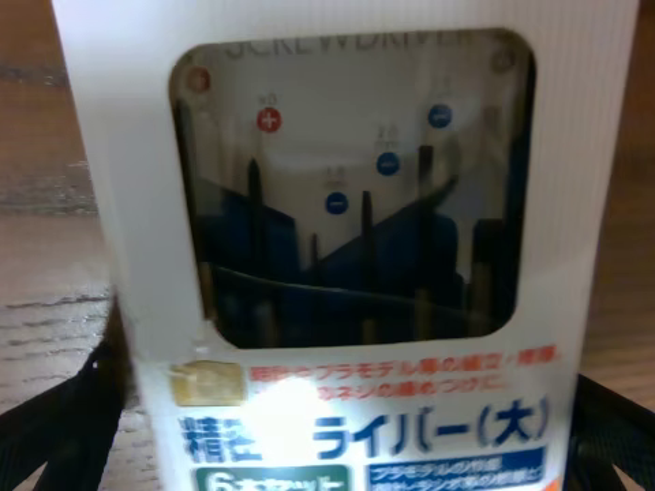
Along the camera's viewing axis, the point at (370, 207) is 0.075 meters out.
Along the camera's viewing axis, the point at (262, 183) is 0.073 meters out.
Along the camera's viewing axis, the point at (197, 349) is 0.071 meters out.
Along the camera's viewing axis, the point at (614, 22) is 0.057 meters out.
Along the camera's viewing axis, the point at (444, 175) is 0.072 meters out.
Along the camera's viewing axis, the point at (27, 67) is 0.076 meters out.
